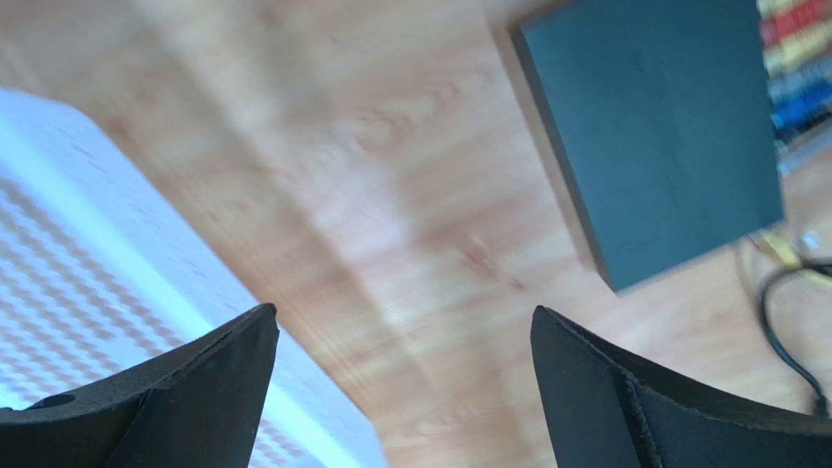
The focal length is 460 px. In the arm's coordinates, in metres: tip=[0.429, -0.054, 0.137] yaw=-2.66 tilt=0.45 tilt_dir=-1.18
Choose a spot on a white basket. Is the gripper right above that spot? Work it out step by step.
White basket: pixel (53, 266)
Spot straight below the gripper: (396, 200)
Error right in the picture ≈ -0.203 m
Error up in the picture ≈ -0.038 m
Picture right, in the arm's axes = (cos(yaw), sin(yaw)) = (cos(-2.66), sin(-2.66)) = (-0.886, -0.463)
Picture up, in the arm's axes = (-sin(yaw), cos(yaw)) = (0.463, -0.886)
Move = error right * picture right + error up * picture up = -0.203 * (-0.886, -0.463) + (-0.038) * (0.463, -0.886) = (0.162, 0.128) m
Target = tip + move = (0.429, -0.054) + (0.162, 0.128) = (0.591, 0.074) m
Length of the move = sqrt(0.162^2 + 0.128^2) = 0.206 m
Lined up (within 0.02 m)? 0.206 >= 0.02, so no
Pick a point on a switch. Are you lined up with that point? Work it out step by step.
Switch: pixel (654, 127)
Spot straight below the gripper: (396, 200)
Error right in the picture ≈ 0.127 m
Error up in the picture ≈ 0.045 m
Picture right, in the arm's axes = (cos(yaw), sin(yaw)) = (cos(-2.66), sin(-2.66)) = (-0.886, -0.463)
Picture up, in the arm's axes = (-sin(yaw), cos(yaw)) = (0.463, -0.886)
Move = error right * picture right + error up * picture up = 0.127 * (-0.886, -0.463) + 0.045 * (0.463, -0.886) = (-0.092, -0.099) m
Target = tip + move = (0.429, -0.054) + (-0.092, -0.099) = (0.337, -0.153) m
Length of the move = sqrt((-0.092)^2 + (-0.099)^2) = 0.135 m
Lined up (within 0.02 m)? 0.135 >= 0.02, so no
